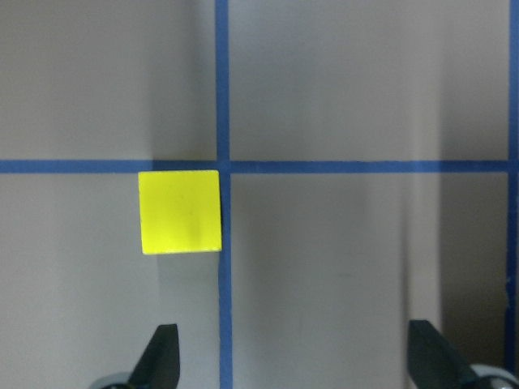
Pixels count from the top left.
The remaining forward travel before the fingers are even with the block is 80 millimeters.
Aligning the claw with the block in the gripper's own frame takes 64 millimeters to the left and 45 millimeters up.
